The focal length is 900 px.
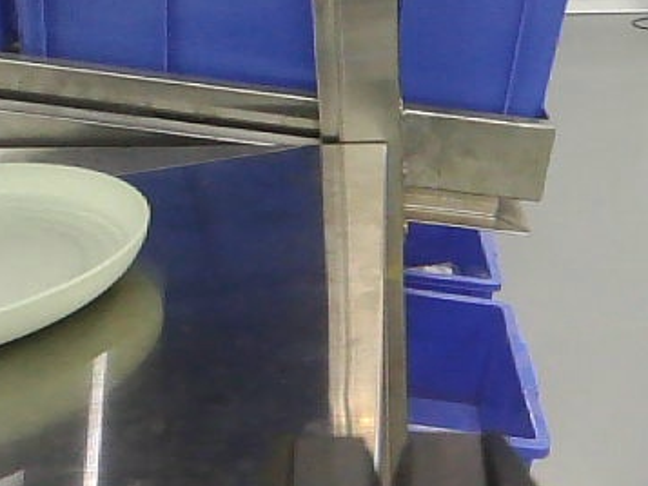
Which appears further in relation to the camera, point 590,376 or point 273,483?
point 590,376

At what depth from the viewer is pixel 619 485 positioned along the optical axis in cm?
145.6

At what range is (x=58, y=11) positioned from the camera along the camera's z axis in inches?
29.71

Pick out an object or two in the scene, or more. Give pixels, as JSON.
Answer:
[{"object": "upright post", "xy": [358, 174]}]

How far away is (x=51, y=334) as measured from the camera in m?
0.435

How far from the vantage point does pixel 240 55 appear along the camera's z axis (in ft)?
2.479

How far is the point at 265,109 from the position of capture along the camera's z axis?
2.434 feet

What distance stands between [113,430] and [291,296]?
13.1cm

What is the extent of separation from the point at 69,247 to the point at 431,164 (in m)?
0.353

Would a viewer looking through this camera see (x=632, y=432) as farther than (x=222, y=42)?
Yes

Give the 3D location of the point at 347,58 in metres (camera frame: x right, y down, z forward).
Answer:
(0.018, -0.140, 0.684)

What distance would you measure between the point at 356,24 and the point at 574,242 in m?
1.688

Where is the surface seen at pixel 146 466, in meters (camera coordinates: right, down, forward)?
(-0.067, 0.085, 0.344)

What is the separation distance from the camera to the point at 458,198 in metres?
0.796

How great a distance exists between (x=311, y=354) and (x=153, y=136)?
369 mm

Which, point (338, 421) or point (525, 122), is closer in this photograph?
point (338, 421)

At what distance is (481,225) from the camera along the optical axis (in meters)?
0.791

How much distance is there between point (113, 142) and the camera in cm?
73.7
